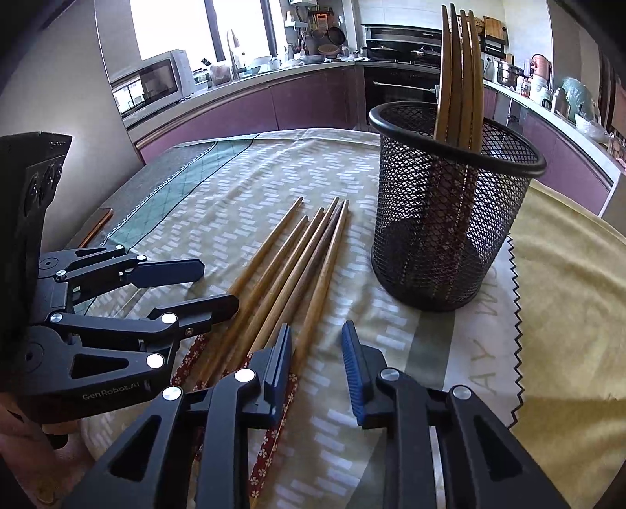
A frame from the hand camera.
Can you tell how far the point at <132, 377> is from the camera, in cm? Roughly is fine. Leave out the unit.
6

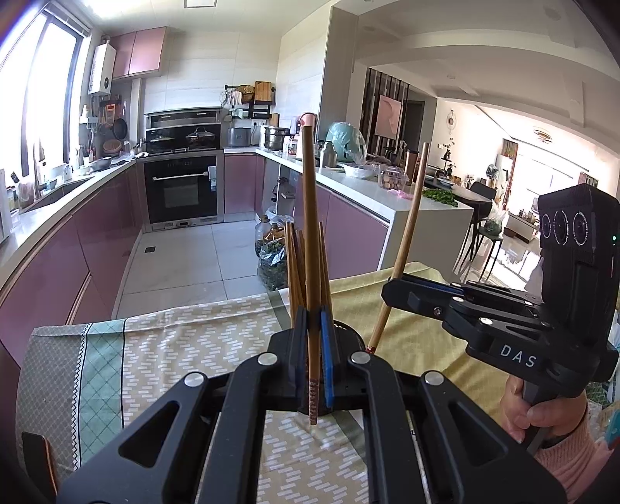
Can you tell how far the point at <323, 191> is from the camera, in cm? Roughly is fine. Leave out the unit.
115

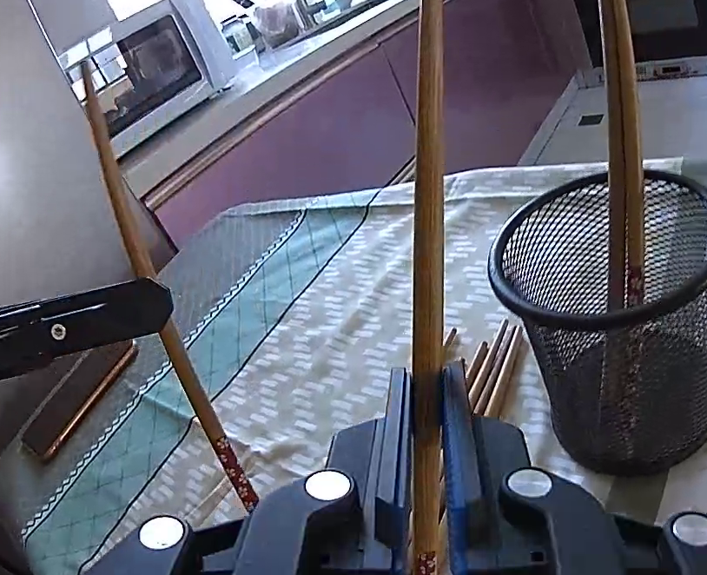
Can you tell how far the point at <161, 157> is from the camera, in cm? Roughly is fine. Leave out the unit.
84

